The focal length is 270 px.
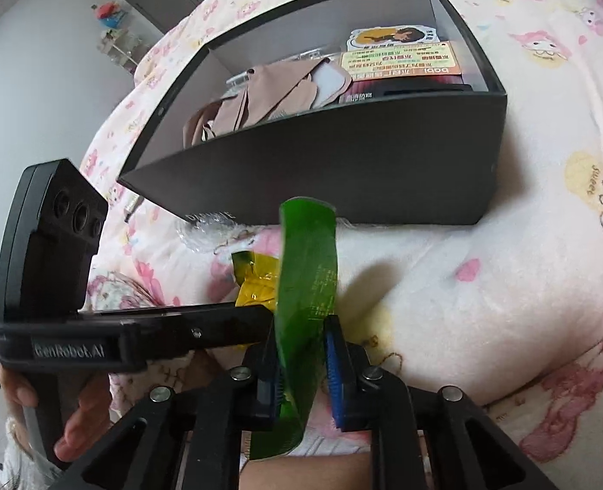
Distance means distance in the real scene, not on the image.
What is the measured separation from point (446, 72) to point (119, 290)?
0.359 m

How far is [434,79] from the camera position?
0.499 ft

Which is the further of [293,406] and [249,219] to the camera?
[249,219]

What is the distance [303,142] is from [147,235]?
0.274 meters

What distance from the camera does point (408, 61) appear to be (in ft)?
0.549

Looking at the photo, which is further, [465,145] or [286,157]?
[286,157]

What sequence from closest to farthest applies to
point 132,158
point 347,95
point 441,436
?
point 441,436 < point 347,95 < point 132,158

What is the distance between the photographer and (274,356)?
0.087 m

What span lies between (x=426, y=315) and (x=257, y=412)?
8.5cm

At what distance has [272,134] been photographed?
116 millimetres

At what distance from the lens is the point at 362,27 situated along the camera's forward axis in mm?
212

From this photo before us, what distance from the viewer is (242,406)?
2.65 inches

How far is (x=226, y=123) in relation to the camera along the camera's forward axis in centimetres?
21.9

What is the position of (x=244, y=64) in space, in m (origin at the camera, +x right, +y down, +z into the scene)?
(-0.077, -0.244, 0.293)

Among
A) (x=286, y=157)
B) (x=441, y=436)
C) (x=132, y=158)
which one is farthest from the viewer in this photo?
(x=132, y=158)

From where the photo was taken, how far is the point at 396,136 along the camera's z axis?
9.9 centimetres

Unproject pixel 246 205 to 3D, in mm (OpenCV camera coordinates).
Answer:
(-43, -30, 201)

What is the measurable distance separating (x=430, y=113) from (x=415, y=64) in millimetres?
133

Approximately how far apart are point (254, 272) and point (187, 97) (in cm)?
24.7

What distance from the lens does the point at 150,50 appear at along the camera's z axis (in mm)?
820

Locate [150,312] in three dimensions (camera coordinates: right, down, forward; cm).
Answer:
(-9.5, 4.2, 14.4)

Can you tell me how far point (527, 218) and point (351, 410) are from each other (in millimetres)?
117

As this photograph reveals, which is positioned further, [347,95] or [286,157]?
[347,95]
